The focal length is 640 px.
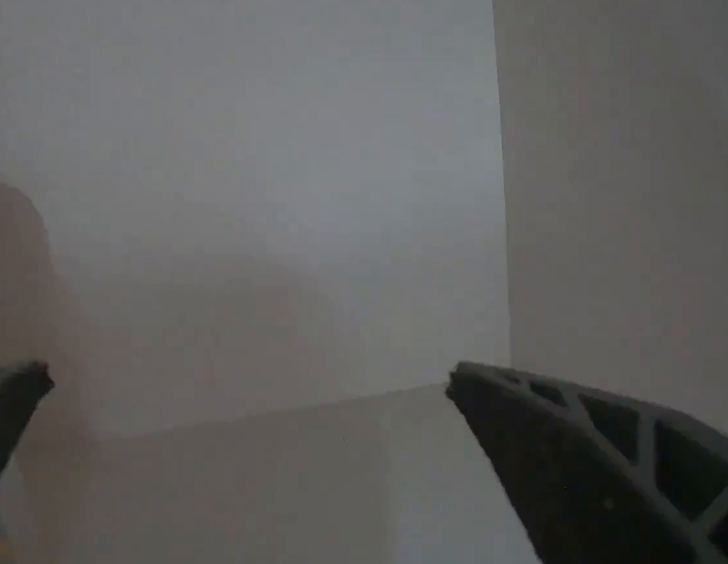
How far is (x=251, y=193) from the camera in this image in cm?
48.5

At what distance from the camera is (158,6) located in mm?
410

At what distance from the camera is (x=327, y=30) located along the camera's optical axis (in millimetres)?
441

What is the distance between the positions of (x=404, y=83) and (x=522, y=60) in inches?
3.43

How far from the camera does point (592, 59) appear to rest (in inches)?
13.77

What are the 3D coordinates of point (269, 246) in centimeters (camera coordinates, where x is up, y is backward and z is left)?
(2.7, -50.7, 7.4)

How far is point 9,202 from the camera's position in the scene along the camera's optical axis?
45.0 cm

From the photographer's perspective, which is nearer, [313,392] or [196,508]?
[196,508]

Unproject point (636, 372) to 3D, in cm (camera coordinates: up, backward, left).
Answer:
(-5.3, -38.4, -15.9)

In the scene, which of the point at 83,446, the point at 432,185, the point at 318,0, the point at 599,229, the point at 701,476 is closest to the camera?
the point at 701,476

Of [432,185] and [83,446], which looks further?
[83,446]

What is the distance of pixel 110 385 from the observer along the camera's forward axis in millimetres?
534

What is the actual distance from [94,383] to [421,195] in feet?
1.058

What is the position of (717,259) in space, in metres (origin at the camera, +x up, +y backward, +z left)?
(0.008, -0.288, -0.158)

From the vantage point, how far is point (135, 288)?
1.641 ft

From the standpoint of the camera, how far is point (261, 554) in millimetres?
437

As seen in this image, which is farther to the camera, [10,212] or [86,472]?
[86,472]

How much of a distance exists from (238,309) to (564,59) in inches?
12.27

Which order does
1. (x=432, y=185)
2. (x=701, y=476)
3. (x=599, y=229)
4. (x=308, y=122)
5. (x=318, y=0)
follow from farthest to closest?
1. (x=432, y=185)
2. (x=308, y=122)
3. (x=318, y=0)
4. (x=599, y=229)
5. (x=701, y=476)

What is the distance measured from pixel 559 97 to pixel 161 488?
1.352 ft

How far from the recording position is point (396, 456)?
516mm

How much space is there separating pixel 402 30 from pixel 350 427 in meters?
0.326

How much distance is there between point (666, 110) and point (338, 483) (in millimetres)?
343
